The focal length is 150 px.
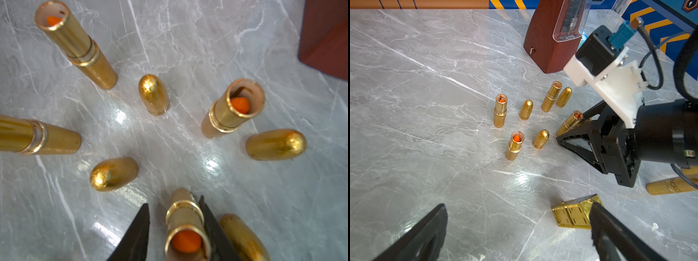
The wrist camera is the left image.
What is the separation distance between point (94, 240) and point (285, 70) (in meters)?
0.20

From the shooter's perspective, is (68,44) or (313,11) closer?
(68,44)

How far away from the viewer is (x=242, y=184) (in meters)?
0.11

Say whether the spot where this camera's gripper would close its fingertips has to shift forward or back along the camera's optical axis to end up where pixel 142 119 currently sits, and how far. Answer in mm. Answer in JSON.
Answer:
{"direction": "forward", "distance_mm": 25}

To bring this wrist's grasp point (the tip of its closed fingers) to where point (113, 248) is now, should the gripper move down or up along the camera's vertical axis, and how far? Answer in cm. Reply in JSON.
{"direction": "down", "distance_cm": 3.0}

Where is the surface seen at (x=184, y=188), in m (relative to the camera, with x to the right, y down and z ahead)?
(0.007, 0.040, 0.110)

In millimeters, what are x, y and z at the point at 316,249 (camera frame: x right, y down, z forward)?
(99, 77, 103)

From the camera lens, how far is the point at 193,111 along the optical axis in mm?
121

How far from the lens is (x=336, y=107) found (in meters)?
0.12

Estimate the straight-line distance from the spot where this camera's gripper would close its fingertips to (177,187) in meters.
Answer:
0.02

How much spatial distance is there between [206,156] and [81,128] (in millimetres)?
104

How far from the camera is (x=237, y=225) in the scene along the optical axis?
0.09 m

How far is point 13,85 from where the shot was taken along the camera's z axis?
129mm

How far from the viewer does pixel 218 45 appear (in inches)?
5.16

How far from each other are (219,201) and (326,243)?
0.254 feet

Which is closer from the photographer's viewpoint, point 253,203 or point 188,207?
point 188,207

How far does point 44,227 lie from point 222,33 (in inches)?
8.13

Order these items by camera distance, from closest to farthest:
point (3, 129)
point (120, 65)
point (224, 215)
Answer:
point (3, 129)
point (224, 215)
point (120, 65)

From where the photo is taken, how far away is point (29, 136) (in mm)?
79

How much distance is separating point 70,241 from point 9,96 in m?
0.13

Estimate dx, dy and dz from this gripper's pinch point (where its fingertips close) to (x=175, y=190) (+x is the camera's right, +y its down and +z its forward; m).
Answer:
(0.000, -0.007, 0.015)

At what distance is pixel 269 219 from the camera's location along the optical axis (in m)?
0.11

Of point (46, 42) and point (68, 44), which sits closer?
point (68, 44)

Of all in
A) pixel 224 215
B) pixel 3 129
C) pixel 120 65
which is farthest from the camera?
pixel 120 65

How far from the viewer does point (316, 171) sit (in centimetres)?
11.1

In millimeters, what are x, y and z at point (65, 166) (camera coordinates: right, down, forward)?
(-85, 27, 116)

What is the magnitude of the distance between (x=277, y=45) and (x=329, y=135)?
82mm
